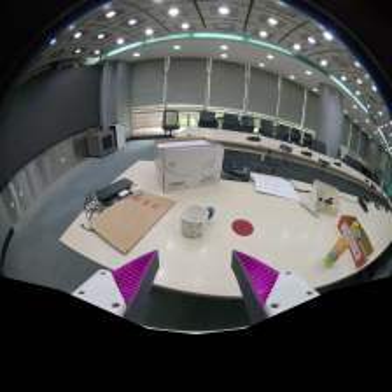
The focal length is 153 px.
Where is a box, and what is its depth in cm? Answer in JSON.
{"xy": [188, 167], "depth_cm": 72.0}
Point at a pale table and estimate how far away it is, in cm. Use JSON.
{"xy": [263, 245], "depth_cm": 49.9}
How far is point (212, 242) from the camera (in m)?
0.51
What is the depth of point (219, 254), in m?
0.47
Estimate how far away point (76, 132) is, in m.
2.65
